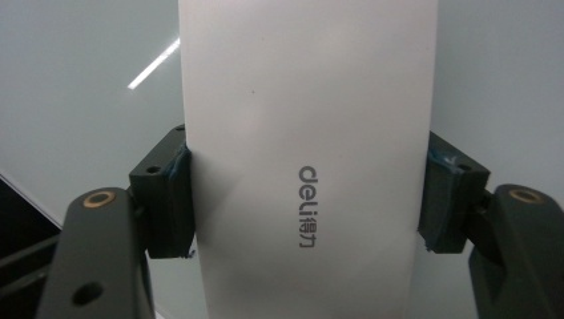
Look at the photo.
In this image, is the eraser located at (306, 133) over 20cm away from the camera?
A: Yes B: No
B: No
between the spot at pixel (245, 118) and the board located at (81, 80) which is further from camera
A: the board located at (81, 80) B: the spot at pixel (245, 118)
A: the board located at (81, 80)
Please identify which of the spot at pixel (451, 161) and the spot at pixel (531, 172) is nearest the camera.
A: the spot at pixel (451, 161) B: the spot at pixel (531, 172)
A: the spot at pixel (451, 161)
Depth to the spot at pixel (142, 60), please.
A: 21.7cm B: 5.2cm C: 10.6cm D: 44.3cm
A: 21.7cm
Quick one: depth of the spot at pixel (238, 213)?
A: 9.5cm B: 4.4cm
A: 9.5cm
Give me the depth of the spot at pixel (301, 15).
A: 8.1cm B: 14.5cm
A: 8.1cm
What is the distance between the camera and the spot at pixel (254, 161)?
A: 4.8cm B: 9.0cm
B: 9.0cm
